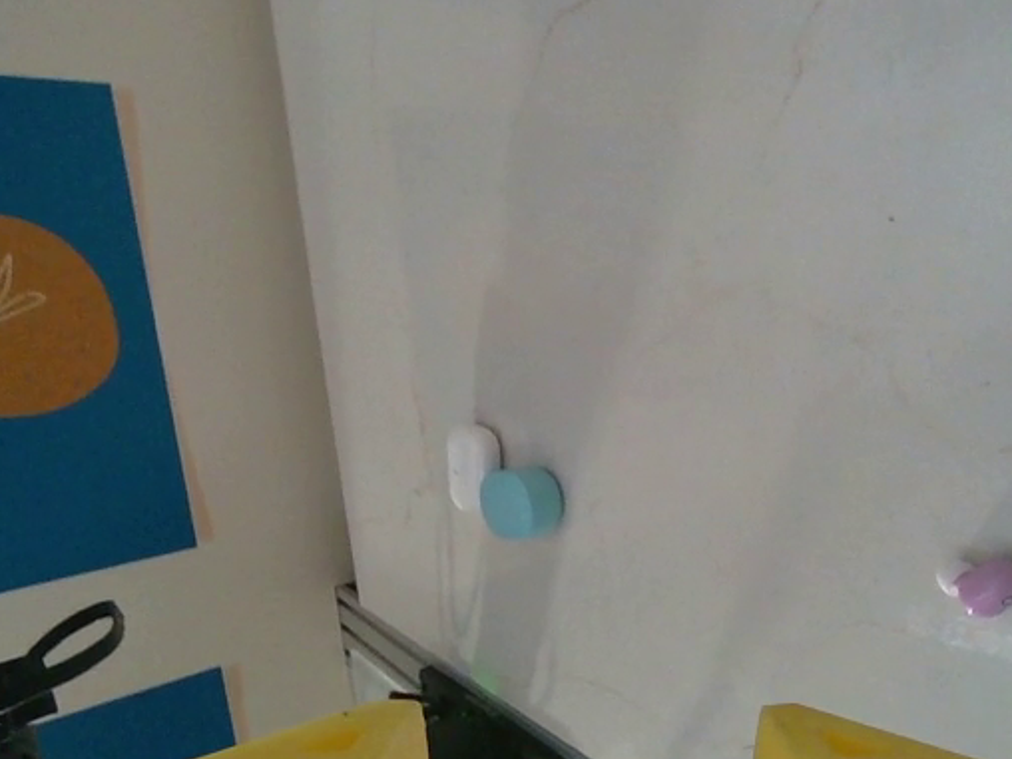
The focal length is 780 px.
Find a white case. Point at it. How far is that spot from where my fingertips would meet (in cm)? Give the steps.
Where the fingertips would meet: pixel (591, 739), depth ~ 9.4 cm
White case: pixel (473, 465), depth ~ 49.1 cm
Forward = object depth - fingertip depth = 49.1 - 9.4 = 39.7 cm
Right of the fingertips ~ -6.7 cm
Down from the fingertips ~ -2.8 cm
Distance = sqrt(forward**2 + right**2 + down**2) = sqrt(39.7**2 + (-6.7)**2 + (-2.8)**2) = 40.4 cm
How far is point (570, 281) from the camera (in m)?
0.40
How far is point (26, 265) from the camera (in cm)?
64.0
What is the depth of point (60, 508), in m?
0.67
